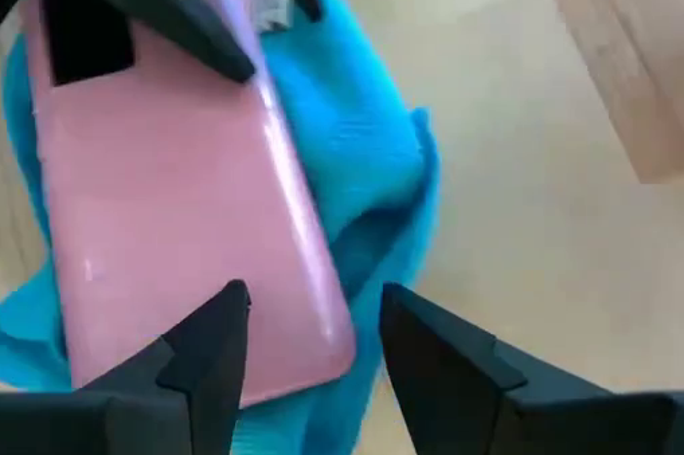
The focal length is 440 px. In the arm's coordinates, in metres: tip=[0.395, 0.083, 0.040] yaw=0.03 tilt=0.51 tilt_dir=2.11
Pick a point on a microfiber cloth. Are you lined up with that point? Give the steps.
Microfiber cloth: at (364, 145)
Spot straight below the gripper: (326, 308)
Offset right in the image ≈ 0.008 m
Offset up in the image ≈ 0.044 m
Image right, in the arm's axes = (cos(yaw), sin(yaw)) = (cos(0.03), sin(0.03)) = (1.000, 0.030)
Image up, in the arm's axes = (-sin(yaw), cos(yaw)) = (-0.030, 1.000)
Move = offset right · image right + offset up · image up = 0.008 · (1.000, 0.030) + 0.044 · (-0.030, 1.000) = (0.007, 0.044) m
New position = tip + move = (0.395, 0.083) + (0.007, 0.044) = (0.402, 0.127) m
Distance to move = √(0.007² + 0.044²) = 0.045 m
Lined up (within 0.02 m)? 0.045 ≥ 0.02, so no
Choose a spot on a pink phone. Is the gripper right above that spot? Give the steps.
Pink phone: at (183, 214)
Spot straight below the gripper: (326, 308)
Offset right in the image ≈ -0.037 m
Offset up in the image ≈ 0.024 m
Image right, in the arm's axes = (cos(yaw), sin(yaw)) = (cos(0.03), sin(0.03)) = (1.000, 0.030)
Image up, in the arm's axes = (-sin(yaw), cos(yaw)) = (-0.030, 1.000)
Move = offset right · image right + offset up · image up = -0.037 · (1.000, 0.030) + 0.024 · (-0.030, 1.000) = (-0.038, 0.023) m
New position = tip + move = (0.395, 0.083) + (-0.038, 0.023) = (0.357, 0.106) m
Distance to move = √((-0.038)² + 0.023²) = 0.044 m
Lined up (within 0.02 m)? 0.044 ≥ 0.02, so no
